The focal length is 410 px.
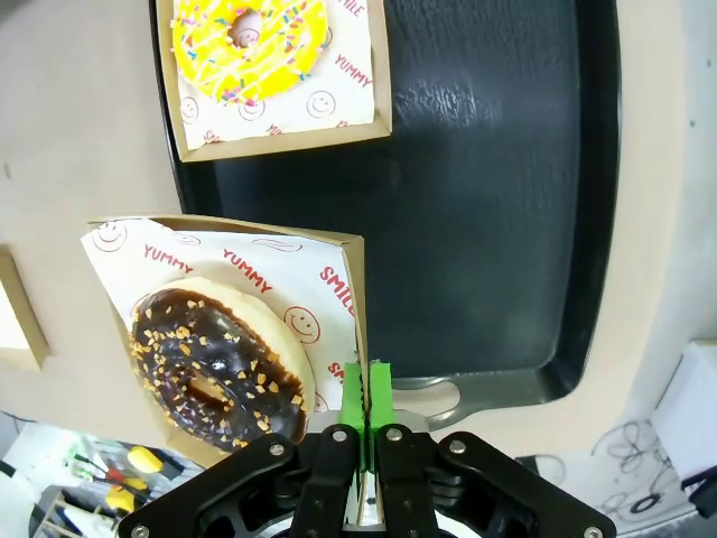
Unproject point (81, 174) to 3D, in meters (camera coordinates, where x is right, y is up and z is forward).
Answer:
(-0.231, 0.085, 0.269)

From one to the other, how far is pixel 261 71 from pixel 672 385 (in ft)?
6.268

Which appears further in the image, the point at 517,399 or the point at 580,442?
the point at 580,442

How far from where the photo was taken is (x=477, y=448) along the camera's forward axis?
0.093m

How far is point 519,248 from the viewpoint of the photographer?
272 mm

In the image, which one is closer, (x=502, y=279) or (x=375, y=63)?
(x=375, y=63)

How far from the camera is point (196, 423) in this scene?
15.4cm

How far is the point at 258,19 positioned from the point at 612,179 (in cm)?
23.3

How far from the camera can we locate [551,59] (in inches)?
8.35

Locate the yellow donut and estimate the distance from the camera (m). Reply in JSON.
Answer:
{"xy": [252, 38], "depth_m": 0.192}

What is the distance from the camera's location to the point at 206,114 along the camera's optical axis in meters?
0.219

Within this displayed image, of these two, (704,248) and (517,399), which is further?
(704,248)

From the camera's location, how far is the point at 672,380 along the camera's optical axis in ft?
4.490

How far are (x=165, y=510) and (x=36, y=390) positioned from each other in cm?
53.3

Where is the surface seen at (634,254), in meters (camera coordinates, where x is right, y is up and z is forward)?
(0.214, 0.019, 0.273)

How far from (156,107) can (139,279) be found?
0.169 metres

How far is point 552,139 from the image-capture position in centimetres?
23.6

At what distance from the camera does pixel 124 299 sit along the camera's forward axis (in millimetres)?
147

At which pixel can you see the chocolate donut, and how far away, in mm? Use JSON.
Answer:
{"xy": [219, 363], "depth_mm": 135}
